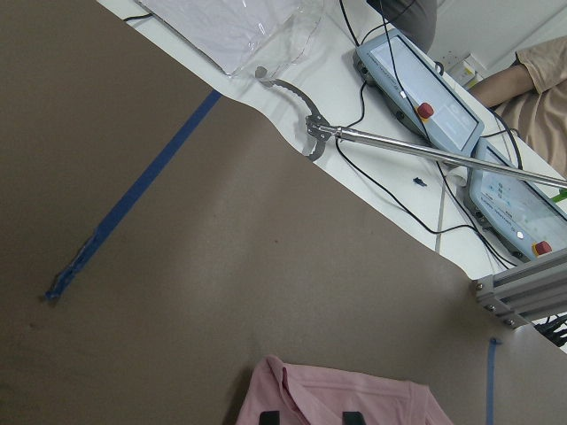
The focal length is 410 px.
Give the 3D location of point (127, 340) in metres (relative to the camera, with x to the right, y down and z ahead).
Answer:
(-0.102, 0.082, 0.268)

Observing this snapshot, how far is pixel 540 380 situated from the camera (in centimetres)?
48.0

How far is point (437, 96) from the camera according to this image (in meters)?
0.85

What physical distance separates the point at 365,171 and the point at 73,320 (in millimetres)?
502

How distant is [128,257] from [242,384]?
0.12 meters

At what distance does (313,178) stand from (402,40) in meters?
0.61

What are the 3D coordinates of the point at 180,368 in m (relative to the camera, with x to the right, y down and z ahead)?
(-0.070, 0.104, 0.278)

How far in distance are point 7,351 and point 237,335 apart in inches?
5.72

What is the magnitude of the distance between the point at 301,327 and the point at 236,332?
0.195 ft

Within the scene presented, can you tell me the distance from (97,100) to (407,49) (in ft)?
2.40

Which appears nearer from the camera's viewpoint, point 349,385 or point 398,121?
point 349,385

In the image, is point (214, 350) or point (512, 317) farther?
point (512, 317)

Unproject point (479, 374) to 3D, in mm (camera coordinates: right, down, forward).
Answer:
(204, 166, 429)

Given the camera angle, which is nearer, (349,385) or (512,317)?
(349,385)

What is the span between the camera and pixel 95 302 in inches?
10.57

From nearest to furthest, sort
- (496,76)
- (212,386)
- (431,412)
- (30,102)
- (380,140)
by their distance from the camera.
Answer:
(212,386)
(30,102)
(431,412)
(380,140)
(496,76)

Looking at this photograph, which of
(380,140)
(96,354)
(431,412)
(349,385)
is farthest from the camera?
(380,140)

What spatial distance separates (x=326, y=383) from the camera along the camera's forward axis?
1.080 ft

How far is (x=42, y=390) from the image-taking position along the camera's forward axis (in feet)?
0.76

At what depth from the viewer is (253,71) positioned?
0.63 meters

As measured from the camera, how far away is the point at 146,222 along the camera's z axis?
0.31 metres

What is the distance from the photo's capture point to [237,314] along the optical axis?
0.32m

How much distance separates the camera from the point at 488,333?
0.47 metres
